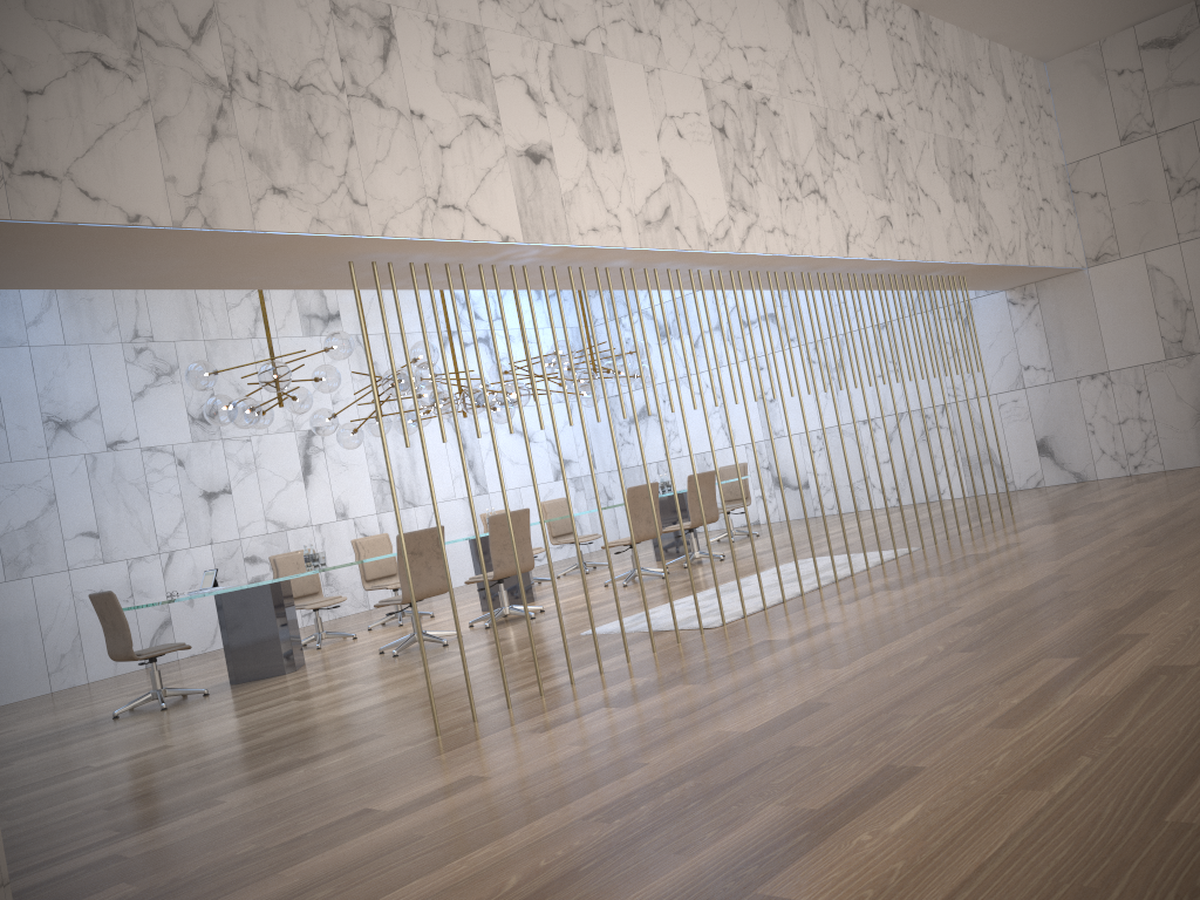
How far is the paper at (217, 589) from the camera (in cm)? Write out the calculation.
Opposite edges: (192, 592), (243, 585)
True span ≈ 40.9 cm
Apparent span = sqrt((243 - 192)^2 + (592 - 585)^2) = 51 px
Focal length ≈ 1040 px
Depth = focal length * true span / apparent span = 1040 * 40.9 / 51 = 834.0 cm
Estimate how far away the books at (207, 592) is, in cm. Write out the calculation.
Opposite edges: (187, 596), (223, 588)
True span ≈ 29.7 cm
Apparent span = sqrt((223 - 187)^2 + (596 - 588)^2) = 37 px
Depth = focal length * true span / apparent span = 1040 * 29.7 / 37 = 834.8 cm
